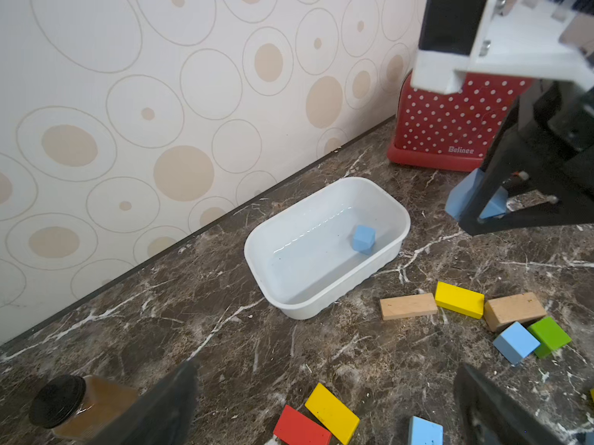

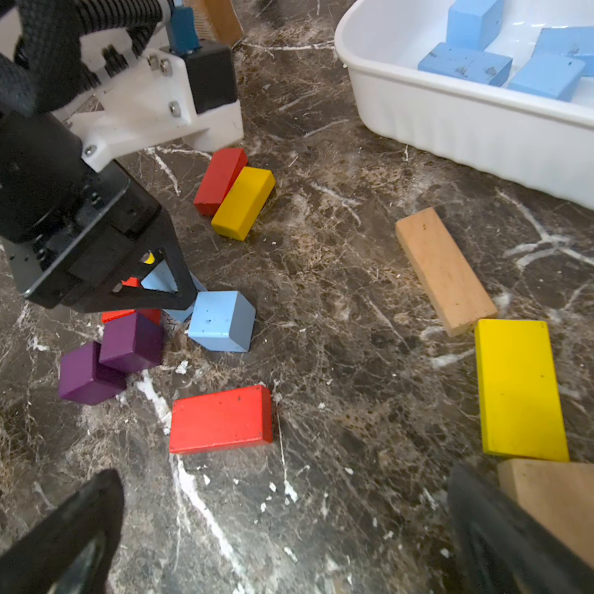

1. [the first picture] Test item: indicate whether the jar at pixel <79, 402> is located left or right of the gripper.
left
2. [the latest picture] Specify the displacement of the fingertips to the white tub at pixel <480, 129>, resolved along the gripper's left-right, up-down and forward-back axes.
112mm right, 82mm up, 151mm forward
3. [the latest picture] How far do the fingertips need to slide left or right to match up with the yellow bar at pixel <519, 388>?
108mm right
